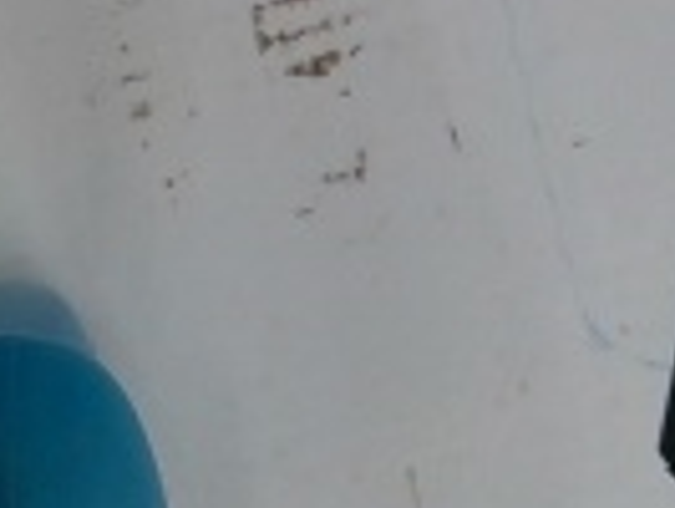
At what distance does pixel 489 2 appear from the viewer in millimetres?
354

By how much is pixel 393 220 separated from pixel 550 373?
0.067 m

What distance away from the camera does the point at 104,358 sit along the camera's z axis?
1.058ft

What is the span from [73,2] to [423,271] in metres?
0.133

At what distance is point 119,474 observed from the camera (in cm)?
16.8

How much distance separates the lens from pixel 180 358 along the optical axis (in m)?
0.329

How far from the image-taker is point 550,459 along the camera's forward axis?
364mm

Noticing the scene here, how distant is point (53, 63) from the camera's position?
315 millimetres

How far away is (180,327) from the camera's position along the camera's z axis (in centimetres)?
32.9

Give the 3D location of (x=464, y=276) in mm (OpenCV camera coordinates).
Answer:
(36, 7, 354)

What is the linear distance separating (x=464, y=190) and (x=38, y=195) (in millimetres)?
129

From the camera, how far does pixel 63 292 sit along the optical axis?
31.8cm

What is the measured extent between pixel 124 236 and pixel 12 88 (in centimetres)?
5.5

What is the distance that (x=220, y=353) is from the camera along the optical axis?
1.092ft

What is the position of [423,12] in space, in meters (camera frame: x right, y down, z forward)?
(0.025, -0.073, 0.348)

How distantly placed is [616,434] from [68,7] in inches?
8.32

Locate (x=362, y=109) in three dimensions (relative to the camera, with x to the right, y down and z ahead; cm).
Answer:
(0.6, -4.4, 34.3)
